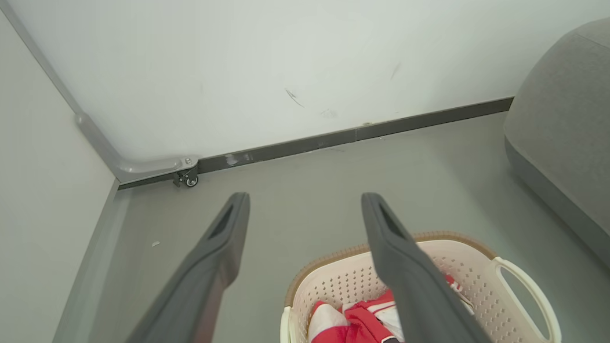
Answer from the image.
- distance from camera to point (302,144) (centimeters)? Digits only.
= 81.4
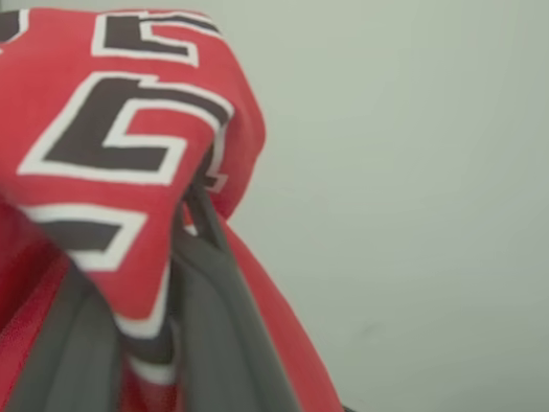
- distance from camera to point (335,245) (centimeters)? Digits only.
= 76.8
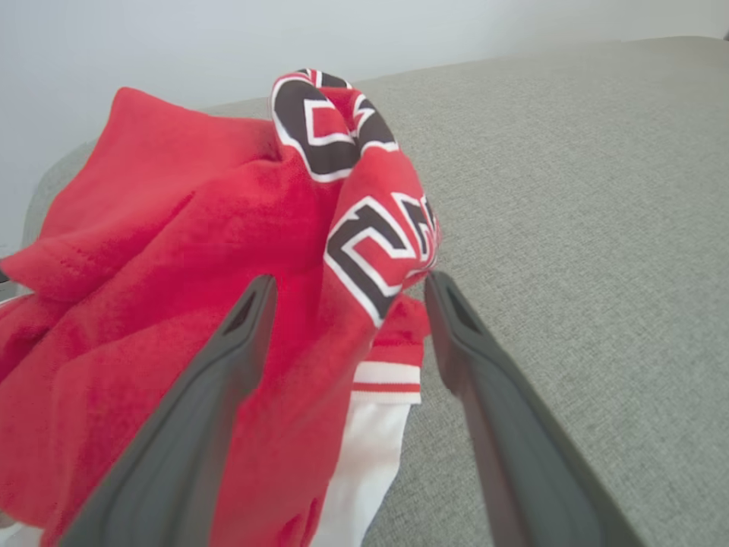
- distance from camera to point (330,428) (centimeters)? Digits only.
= 11.6
